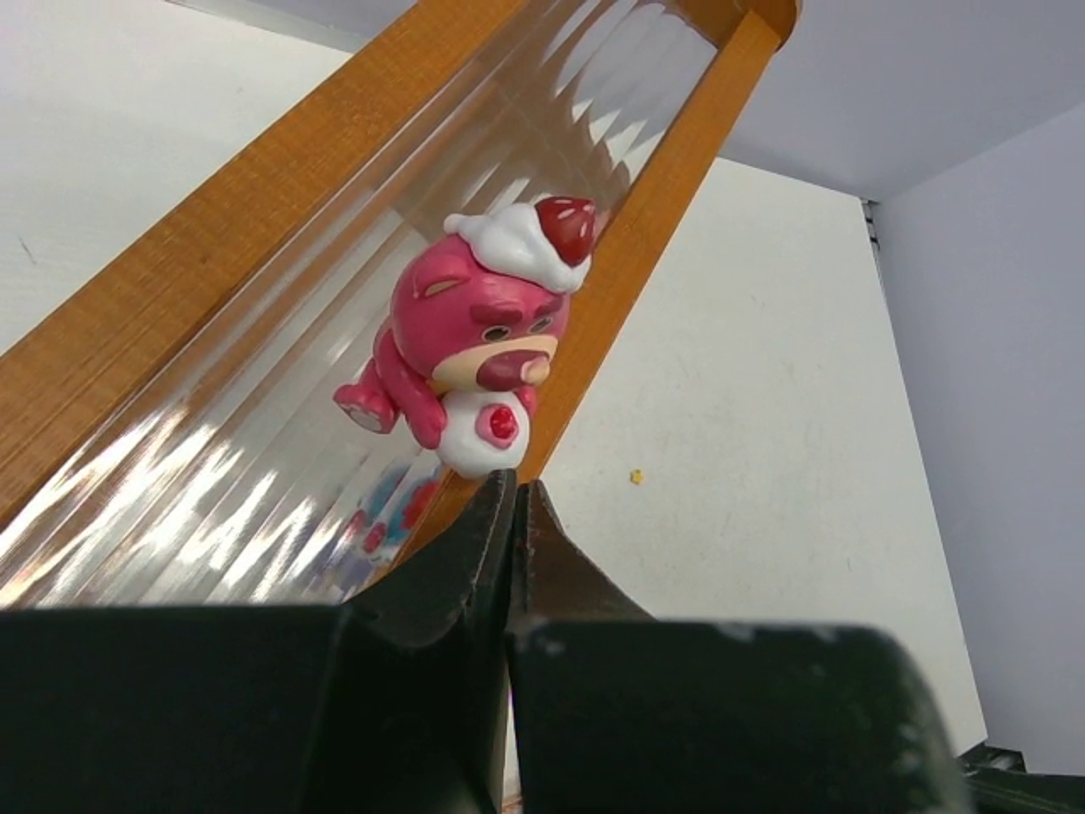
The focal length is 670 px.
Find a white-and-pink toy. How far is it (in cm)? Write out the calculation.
Pixel: (465, 346)
Endpoints: (420, 443), (539, 200)
Span in pixels = sqrt((539 - 420)^2 + (443 - 200)^2) = 271 px
True span: about 5.6 cm
Depth = focal length * true span / span in pixels = 670 * 5.6 / 271 = 13.8 cm
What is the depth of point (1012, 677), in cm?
78.6
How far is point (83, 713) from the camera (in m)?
0.03
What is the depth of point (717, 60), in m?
0.27
